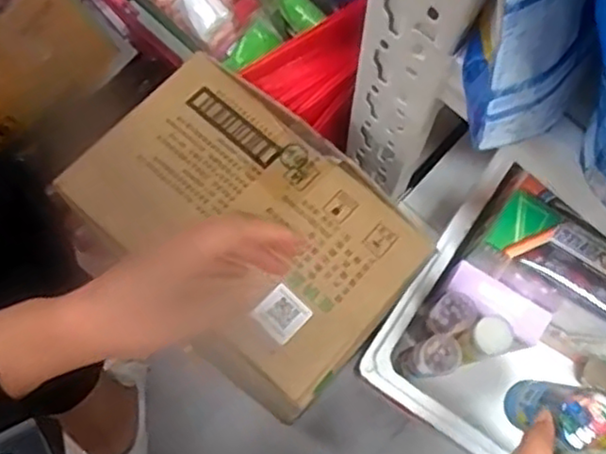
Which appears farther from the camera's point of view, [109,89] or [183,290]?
[109,89]

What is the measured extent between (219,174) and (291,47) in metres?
0.160

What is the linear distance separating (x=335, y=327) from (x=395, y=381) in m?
0.127

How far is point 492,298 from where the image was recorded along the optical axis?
0.639 meters

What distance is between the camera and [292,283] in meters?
0.568

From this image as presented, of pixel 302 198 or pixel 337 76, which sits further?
pixel 337 76

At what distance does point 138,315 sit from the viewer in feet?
1.276

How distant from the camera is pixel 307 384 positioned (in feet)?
1.783

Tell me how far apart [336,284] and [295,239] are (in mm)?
151

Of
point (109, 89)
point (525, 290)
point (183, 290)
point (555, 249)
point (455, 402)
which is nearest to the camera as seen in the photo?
point (183, 290)

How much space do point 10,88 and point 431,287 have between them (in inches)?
18.39

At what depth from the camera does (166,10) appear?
0.759 metres

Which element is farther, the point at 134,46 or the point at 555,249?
the point at 134,46

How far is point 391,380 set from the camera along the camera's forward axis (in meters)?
0.649

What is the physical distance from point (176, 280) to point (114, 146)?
239 mm

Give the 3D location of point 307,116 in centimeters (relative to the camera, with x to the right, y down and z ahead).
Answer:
(0.5, -11.4, 69.2)

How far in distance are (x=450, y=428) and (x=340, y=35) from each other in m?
0.398

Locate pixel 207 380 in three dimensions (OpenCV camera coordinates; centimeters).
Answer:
(-12.5, 20.2, 89.4)

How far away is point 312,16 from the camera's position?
689 mm

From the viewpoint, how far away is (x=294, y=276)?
0.569 metres

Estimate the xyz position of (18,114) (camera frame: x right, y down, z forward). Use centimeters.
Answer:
(-29.8, -11.8, 71.8)

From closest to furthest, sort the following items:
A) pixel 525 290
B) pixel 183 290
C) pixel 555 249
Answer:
pixel 183 290 → pixel 555 249 → pixel 525 290

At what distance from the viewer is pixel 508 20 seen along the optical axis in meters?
0.289
